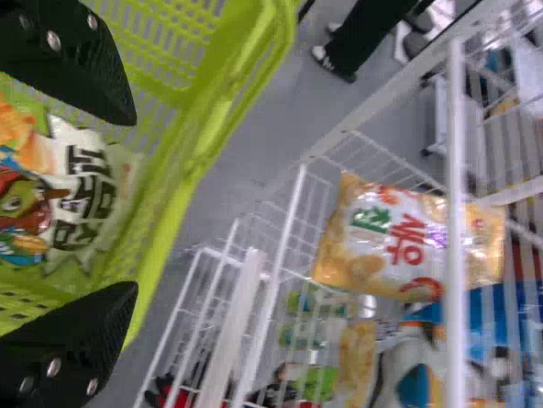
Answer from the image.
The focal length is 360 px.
(1) the depth at pixel (125, 86)? (Unit: inches)
Solution: Somewhere near 5.6 in.
(2) At what distance from the camera does pixel (344, 179) appear? (Unit: inches)
Solution: Looks like 22.2 in.
(3) Please tell me the depth of pixel (42, 71) as seen from the camera. (Unit: inches)
Solution: About 4.5 in.
(4) So how far away from us is pixel (71, 85) in this picture? (Unit: inches)
Solution: 4.9 in, roughly.
(5) how far away is pixel (460, 186) from pixel (71, 85)
(Unit: inches)
Solution: My estimate is 9.4 in.
(6) How far is pixel (310, 301) to pixel (42, 71)? (Unit: inches)
Solution: Looks like 25.4 in.
(7) Which lies at the greater depth: pixel (460, 186) or pixel (310, 301)?
Solution: My answer is pixel (310, 301).
